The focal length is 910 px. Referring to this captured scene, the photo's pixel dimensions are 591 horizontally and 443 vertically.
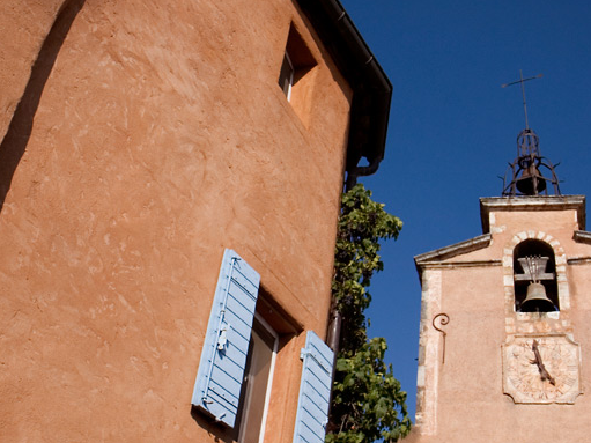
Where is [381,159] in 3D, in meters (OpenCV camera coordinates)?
(0.80, -0.58, 8.51)

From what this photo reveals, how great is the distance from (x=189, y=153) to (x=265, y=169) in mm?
887

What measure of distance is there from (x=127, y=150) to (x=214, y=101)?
0.99m

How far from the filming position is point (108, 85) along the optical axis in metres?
4.67

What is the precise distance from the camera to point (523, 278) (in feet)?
47.0

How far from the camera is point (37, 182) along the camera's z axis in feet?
13.5

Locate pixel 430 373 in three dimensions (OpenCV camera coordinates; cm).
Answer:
(202, 226, 1370)

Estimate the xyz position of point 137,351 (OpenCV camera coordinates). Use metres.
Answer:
(-0.78, 0.63, 4.49)

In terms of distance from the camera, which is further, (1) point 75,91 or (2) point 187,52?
(2) point 187,52

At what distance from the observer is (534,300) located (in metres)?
13.8

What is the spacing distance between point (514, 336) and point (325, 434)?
8.07m

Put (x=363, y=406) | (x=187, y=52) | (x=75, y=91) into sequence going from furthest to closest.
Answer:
(x=363, y=406)
(x=187, y=52)
(x=75, y=91)

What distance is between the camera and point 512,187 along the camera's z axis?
17133 mm

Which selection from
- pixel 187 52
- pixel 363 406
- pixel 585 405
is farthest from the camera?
pixel 585 405

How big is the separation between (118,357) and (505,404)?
380 inches

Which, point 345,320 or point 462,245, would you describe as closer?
point 345,320

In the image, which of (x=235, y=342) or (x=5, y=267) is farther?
(x=235, y=342)

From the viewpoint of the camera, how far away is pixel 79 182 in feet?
14.3

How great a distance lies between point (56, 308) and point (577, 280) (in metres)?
11.2

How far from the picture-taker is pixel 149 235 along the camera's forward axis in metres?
4.76

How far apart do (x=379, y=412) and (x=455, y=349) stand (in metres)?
7.39

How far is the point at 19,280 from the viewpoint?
3.89m

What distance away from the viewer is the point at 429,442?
13.0m
